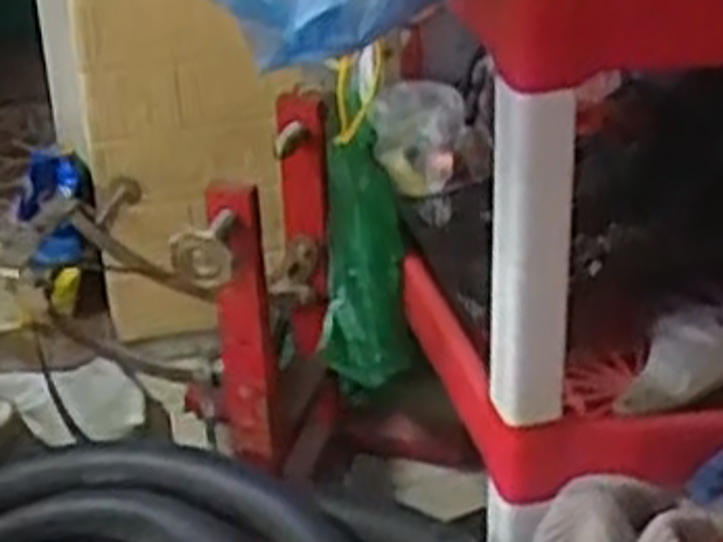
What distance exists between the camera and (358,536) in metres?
1.156

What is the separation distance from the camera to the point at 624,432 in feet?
3.712

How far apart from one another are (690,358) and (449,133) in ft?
0.841

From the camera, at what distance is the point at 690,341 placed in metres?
1.170

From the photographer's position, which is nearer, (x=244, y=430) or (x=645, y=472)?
(x=645, y=472)

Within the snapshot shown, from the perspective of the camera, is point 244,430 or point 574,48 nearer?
point 574,48

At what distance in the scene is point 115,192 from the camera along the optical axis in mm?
1351

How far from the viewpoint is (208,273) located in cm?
107.9

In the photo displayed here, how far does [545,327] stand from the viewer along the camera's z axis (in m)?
1.042

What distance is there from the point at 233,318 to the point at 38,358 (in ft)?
1.245

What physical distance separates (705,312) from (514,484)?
20.0cm

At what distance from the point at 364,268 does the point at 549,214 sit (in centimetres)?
30.1

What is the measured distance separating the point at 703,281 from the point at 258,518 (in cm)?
41.0

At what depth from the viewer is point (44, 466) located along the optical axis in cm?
123.9

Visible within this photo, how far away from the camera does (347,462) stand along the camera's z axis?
4.436 feet

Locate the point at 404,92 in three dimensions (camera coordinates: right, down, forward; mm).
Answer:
(34, -145, 1212)

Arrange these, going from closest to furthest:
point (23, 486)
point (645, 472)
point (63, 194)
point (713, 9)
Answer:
point (713, 9), point (645, 472), point (23, 486), point (63, 194)

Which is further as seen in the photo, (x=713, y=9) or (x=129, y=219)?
(x=129, y=219)

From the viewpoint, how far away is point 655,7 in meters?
0.943

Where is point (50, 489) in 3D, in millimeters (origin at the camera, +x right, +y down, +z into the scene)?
(-259, 183, 1230)

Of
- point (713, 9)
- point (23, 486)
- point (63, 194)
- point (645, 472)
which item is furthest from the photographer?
point (63, 194)

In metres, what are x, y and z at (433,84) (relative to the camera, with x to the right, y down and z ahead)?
(0.058, -0.152, 1.217)

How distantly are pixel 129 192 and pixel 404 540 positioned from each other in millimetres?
416
